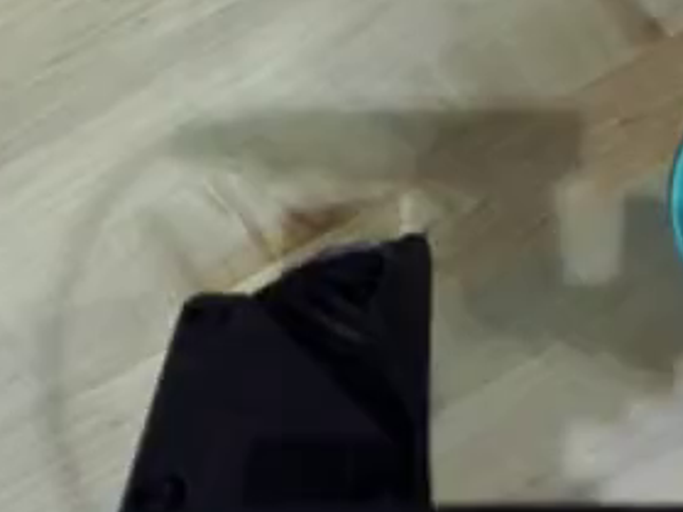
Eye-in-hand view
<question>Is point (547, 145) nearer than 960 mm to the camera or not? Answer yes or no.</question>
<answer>yes</answer>
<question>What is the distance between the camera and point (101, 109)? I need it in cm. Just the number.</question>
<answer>39</answer>
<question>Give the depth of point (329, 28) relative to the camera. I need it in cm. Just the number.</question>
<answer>38</answer>
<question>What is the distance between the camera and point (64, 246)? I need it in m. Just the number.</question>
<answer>0.39</answer>
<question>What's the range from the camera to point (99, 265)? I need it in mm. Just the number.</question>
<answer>390</answer>
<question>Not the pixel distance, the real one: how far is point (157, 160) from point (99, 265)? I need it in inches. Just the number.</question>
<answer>2</answer>
